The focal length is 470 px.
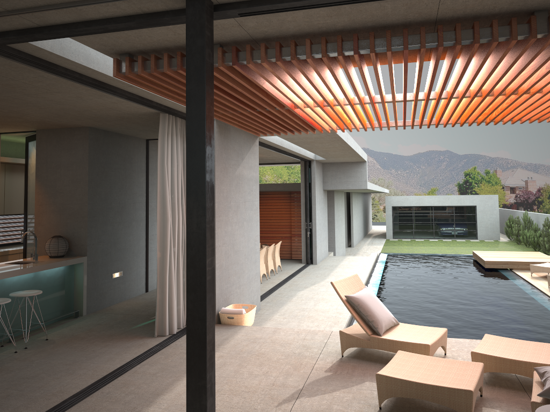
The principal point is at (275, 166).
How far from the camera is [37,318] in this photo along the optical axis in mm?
6072

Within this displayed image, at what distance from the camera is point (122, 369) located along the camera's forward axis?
4.98m

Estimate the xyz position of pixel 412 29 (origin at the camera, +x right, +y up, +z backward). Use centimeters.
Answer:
(96, 96, -334)

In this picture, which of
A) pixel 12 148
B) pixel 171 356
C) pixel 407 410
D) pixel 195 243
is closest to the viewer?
pixel 195 243

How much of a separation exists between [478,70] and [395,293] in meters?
7.54

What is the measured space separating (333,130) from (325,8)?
160 inches

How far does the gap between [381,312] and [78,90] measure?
4.15 meters

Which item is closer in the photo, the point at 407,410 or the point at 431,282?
the point at 407,410

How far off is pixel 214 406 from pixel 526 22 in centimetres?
316

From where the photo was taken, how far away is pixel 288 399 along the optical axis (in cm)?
424

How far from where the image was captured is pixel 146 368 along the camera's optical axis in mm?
5063

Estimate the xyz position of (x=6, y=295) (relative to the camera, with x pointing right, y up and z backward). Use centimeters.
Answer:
(-346, -167, -611)

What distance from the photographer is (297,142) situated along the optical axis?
1012 cm

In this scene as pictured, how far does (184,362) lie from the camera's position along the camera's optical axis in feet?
17.2

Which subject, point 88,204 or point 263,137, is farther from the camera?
point 263,137

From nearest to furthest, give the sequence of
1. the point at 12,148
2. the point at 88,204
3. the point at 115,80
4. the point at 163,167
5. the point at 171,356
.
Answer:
the point at 115,80 → the point at 171,356 → the point at 163,167 → the point at 88,204 → the point at 12,148

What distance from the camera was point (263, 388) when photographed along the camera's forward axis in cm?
448

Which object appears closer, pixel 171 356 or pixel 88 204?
pixel 171 356

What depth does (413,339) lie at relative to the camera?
16.5 feet

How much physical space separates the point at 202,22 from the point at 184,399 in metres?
3.33

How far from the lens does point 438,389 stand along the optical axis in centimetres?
378

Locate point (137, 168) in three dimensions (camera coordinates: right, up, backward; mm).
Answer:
(-2582, -37, -8931)

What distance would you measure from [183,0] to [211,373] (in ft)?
7.05
